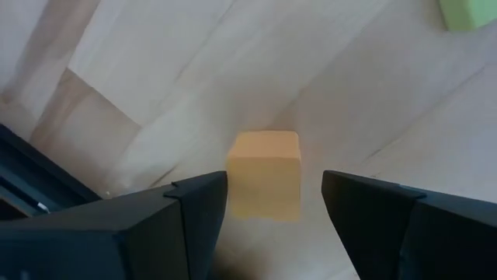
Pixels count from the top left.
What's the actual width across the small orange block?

27 millimeters

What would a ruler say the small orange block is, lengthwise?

38 millimeters

